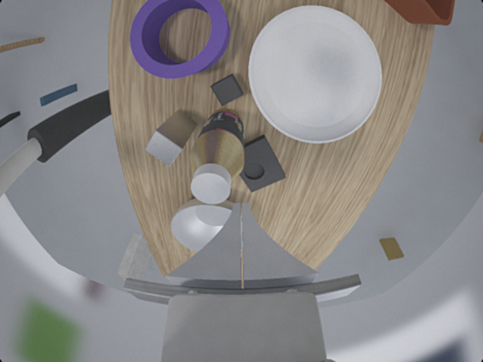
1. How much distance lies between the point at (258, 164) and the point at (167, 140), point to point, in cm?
14.5
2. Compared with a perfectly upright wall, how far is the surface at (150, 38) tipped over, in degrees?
0
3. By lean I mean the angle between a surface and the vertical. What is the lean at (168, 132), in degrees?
0
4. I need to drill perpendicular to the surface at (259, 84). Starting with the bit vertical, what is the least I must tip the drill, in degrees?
32
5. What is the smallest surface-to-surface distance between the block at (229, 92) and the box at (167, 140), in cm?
4.8
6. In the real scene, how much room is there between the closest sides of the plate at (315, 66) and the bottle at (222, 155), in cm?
2.7
